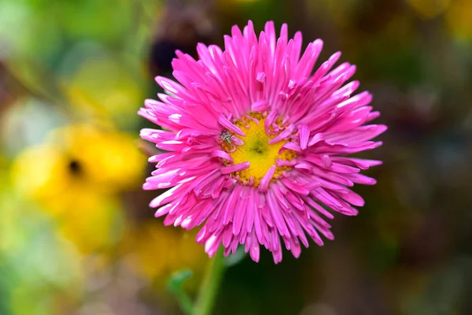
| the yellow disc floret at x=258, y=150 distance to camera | 20.7 centimeters |
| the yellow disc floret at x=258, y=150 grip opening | 2.0 centimeters |
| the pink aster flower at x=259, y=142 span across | 6.4 centimeters |
